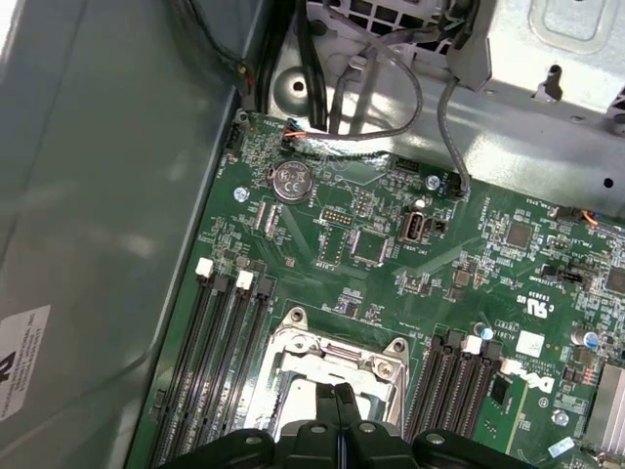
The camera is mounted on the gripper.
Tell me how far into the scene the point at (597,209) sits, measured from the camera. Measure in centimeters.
about 21.8 centimeters
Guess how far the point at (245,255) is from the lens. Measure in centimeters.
about 20.3 centimeters
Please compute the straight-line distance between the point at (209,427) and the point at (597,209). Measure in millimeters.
about 246 millimeters
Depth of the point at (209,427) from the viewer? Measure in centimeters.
about 19.9 centimeters
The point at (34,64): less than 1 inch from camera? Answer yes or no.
no
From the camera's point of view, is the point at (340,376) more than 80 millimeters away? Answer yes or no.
yes
